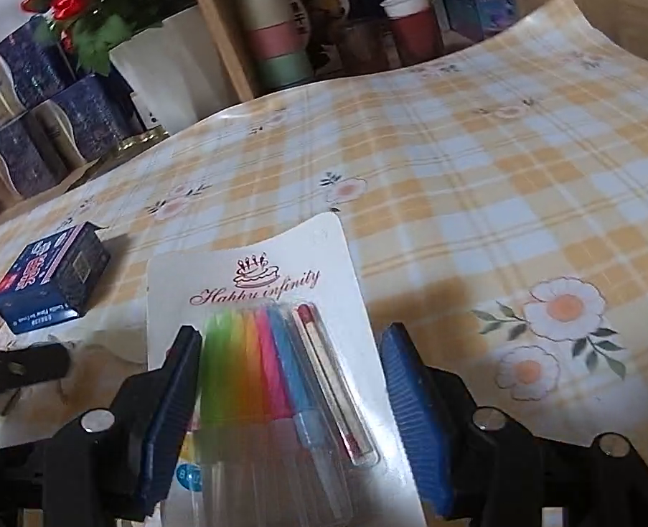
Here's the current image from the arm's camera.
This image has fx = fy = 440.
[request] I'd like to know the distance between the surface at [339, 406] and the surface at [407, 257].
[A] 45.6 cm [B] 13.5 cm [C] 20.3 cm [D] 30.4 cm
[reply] [B] 13.5 cm
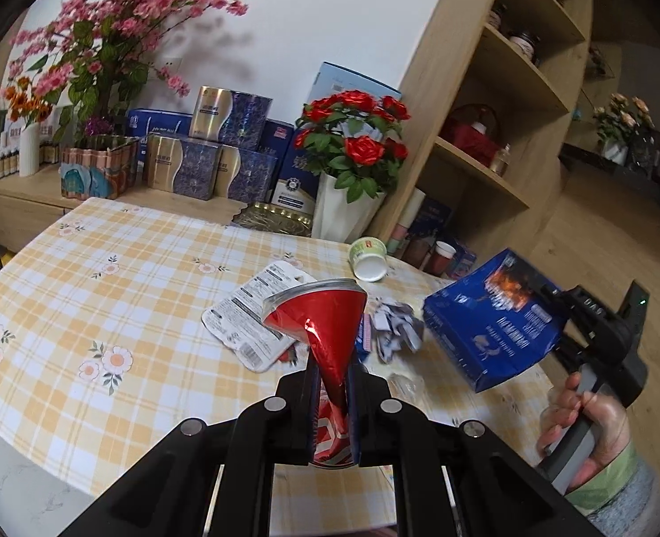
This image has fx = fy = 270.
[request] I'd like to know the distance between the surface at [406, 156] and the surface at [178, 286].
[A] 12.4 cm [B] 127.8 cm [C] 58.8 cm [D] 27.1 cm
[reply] [C] 58.8 cm
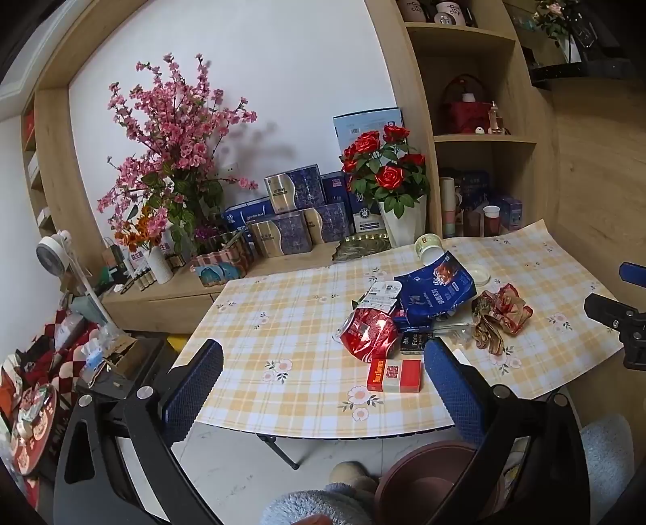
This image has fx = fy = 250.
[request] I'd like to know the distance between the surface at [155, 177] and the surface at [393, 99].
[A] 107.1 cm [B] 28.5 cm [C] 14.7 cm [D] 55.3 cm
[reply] [A] 107.1 cm
